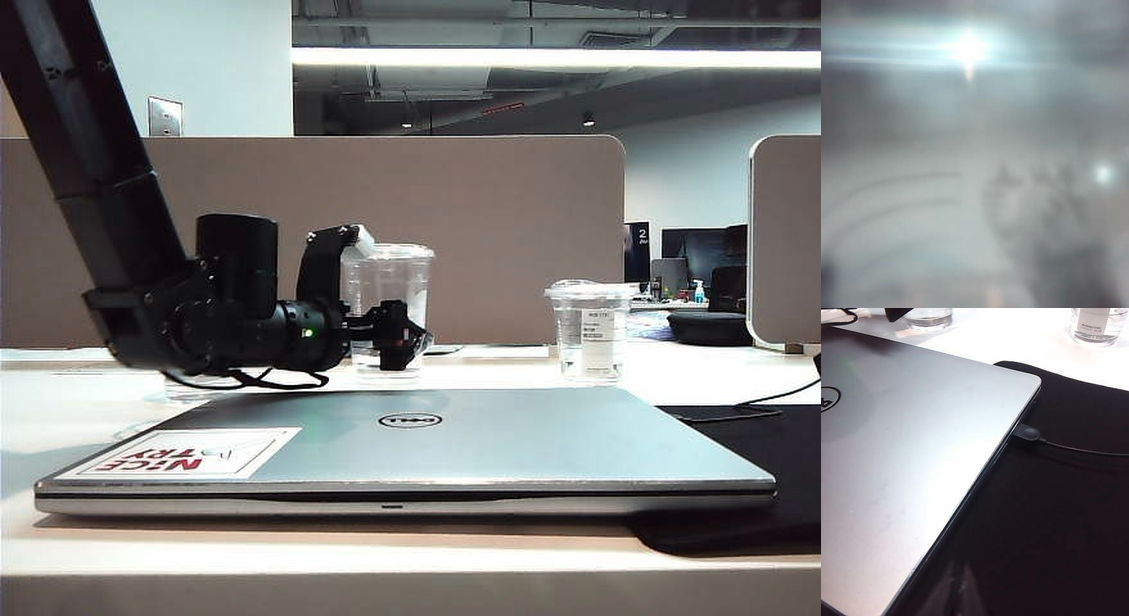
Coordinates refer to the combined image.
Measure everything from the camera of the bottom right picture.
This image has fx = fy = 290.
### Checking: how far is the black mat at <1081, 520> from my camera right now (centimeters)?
18.5cm.

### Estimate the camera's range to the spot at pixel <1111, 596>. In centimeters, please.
15.5cm.

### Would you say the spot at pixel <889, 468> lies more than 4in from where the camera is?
Yes.

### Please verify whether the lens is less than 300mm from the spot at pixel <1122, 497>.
Yes.

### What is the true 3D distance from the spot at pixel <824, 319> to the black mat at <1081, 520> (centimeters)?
43.1cm.

